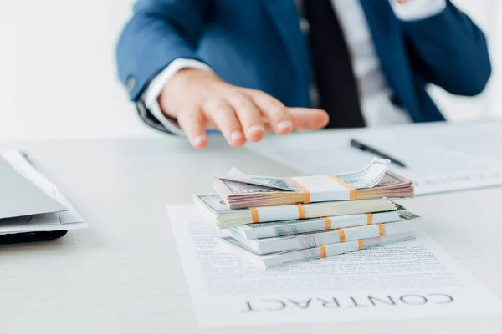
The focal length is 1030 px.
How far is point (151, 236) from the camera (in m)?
0.914
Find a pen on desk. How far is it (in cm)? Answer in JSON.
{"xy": [375, 152], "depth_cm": 117.8}
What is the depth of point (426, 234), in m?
0.927
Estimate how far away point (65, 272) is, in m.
0.839
